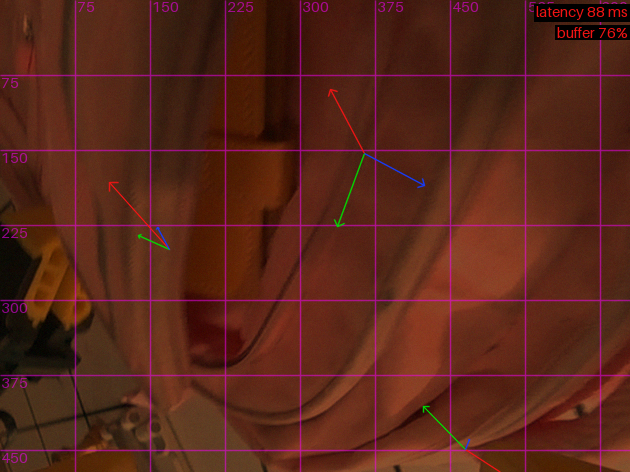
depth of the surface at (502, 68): 0.13 m
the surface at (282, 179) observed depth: 0.16 m
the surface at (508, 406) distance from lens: 0.17 m
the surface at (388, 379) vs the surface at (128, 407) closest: the surface at (388, 379)
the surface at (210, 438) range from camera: 0.37 m
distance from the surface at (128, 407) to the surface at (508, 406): 0.33 m
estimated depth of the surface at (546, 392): 0.16 m
